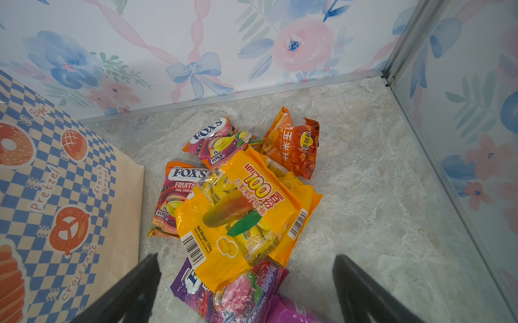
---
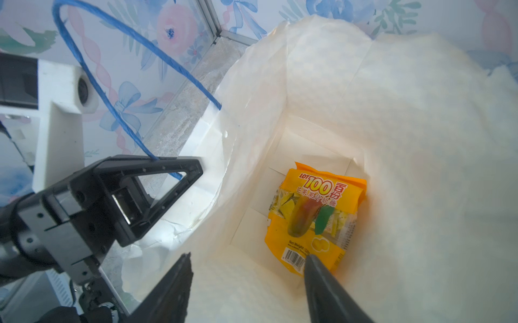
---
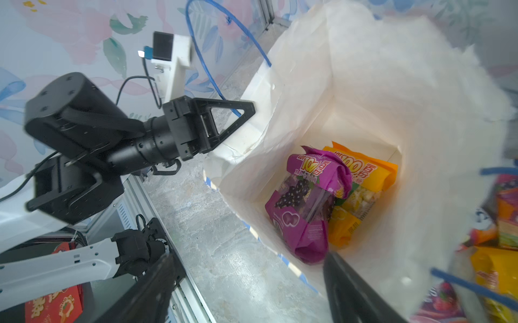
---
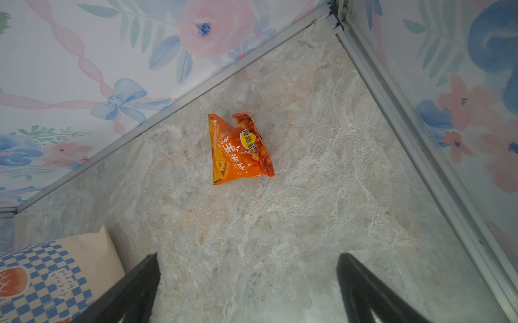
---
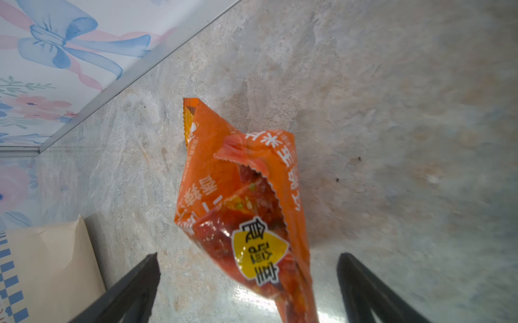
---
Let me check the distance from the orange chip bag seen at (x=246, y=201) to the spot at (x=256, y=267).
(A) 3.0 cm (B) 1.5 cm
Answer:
(A)
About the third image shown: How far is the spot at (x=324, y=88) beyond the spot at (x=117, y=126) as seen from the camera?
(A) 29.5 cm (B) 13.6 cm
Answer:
(B)
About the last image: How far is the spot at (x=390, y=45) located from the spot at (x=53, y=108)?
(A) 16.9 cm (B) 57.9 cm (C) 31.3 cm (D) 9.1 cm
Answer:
(B)
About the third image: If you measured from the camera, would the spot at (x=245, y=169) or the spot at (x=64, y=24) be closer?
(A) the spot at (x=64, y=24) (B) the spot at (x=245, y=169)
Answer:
(B)
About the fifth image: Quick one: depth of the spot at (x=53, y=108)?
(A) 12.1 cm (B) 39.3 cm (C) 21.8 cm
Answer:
(B)
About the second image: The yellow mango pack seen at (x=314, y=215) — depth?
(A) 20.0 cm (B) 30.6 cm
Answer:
(B)
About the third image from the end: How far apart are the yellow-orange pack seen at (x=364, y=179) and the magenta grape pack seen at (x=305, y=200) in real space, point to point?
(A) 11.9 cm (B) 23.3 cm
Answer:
(A)
